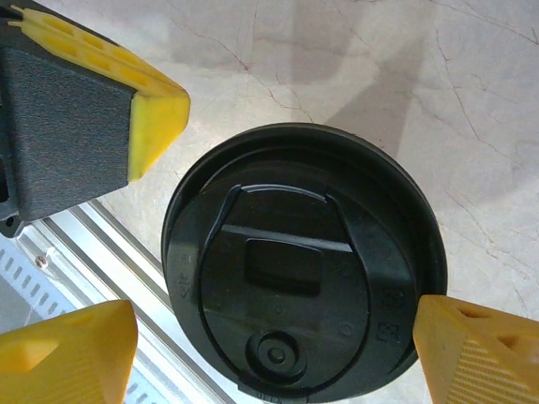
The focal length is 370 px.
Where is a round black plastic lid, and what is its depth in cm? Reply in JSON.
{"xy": [301, 263], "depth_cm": 10.0}
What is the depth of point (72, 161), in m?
0.12
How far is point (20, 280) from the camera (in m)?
0.32
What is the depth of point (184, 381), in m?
0.30
